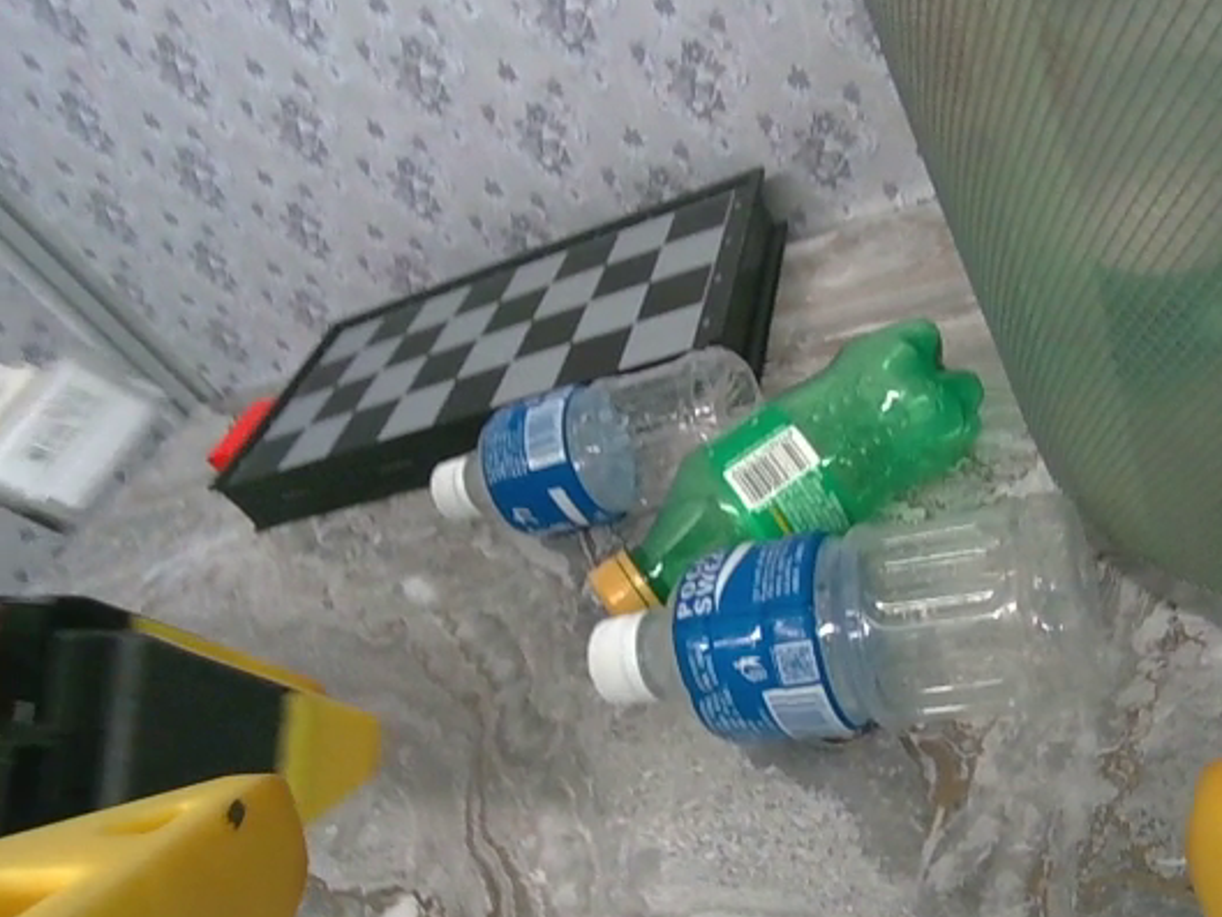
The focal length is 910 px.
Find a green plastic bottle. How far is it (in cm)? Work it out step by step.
Location: (874, 426)
Edge pixels: (592, 582), (959, 371)
Size in the image = sqrt((959 - 592)**2 + (582 - 371)**2) = 423 px
True size ~ 15.6 cm
Depth = focal length * true size / size in the image = 910 * 15.6 / 423 = 33.6 cm
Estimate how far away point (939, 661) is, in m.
0.245
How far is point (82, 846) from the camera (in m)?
0.074
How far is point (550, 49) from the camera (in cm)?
54.7
